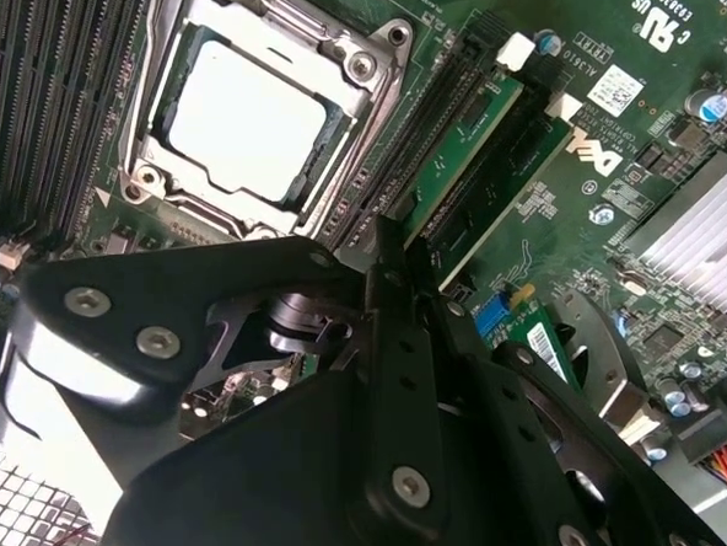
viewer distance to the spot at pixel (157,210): 0.183m
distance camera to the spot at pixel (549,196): 0.171m
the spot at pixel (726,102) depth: 0.143m
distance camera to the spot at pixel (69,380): 0.070m
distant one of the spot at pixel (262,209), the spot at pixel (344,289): The spot at pixel (262,209)
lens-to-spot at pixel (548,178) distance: 0.168m
